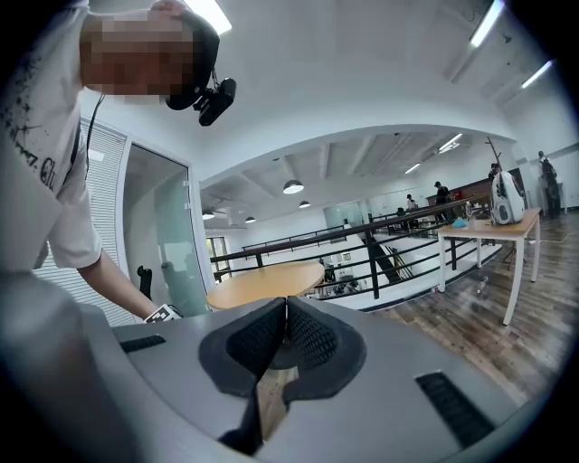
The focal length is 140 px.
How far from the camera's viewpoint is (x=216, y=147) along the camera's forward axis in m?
1.81

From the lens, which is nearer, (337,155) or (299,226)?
(337,155)

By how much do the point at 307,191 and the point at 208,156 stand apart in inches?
215.28

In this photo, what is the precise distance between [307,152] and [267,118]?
329.2 centimetres

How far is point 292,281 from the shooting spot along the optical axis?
0.93 meters

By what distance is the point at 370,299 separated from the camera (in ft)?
4.70

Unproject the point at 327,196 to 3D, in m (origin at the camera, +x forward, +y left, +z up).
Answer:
(6.685, -2.002, 1.656)

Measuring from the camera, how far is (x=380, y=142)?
4049 mm

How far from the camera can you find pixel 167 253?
1.69 m

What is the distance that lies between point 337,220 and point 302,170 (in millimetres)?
3000

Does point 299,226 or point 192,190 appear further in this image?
point 299,226

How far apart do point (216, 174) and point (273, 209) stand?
16.827ft

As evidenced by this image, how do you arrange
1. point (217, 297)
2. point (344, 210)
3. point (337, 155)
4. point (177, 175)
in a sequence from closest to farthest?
point (217, 297) → point (177, 175) → point (337, 155) → point (344, 210)

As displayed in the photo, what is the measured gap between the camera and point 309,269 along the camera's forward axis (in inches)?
44.29

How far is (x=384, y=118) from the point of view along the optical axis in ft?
4.33

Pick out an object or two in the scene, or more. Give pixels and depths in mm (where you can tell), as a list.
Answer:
- black railing (381, 238)
- round wooden table (267, 282): 1028 mm

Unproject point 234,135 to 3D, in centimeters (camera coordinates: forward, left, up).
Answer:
(175.0, 80.5, 141.9)

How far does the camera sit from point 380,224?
1.42m
